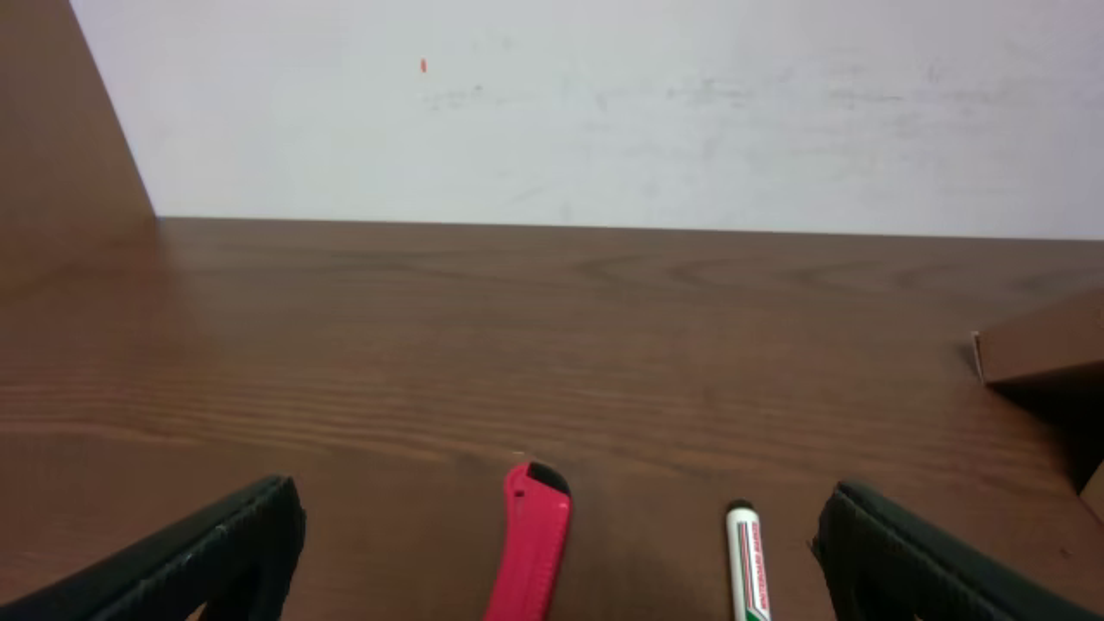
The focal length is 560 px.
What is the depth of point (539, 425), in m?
0.358
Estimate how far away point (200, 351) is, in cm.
43.6
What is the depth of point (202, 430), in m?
0.359
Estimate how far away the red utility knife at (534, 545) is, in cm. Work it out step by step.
Actual size ≈ 2.9 cm
Edge pixels: (504, 540), (563, 550)
Size in the image = √((563 - 504)² + (550 - 540)²) = 60 px
Depth = focal length × actual size / size in the image = 560 × 2.9 / 60 = 27.1 cm
